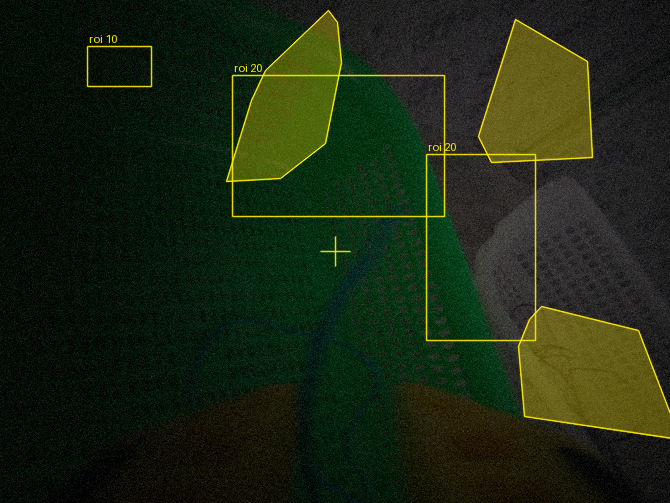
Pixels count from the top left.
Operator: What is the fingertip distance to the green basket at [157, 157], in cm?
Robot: 23.1 cm
